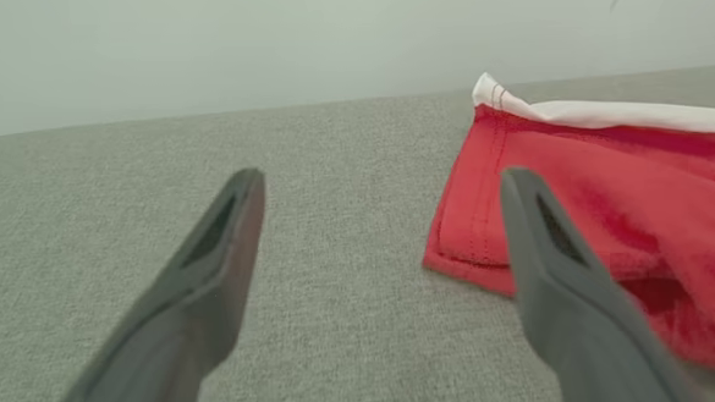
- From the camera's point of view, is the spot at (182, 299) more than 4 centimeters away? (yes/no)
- yes
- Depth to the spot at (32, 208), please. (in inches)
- I'd say 12.2 inches.
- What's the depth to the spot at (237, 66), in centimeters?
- 53.1 centimeters from the camera.
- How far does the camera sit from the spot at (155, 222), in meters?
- 0.284 meters, roughly.
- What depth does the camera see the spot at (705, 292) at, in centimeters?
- Roughly 18.0 centimeters from the viewpoint.
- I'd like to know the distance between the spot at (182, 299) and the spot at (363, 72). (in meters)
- Approximately 0.481 meters.
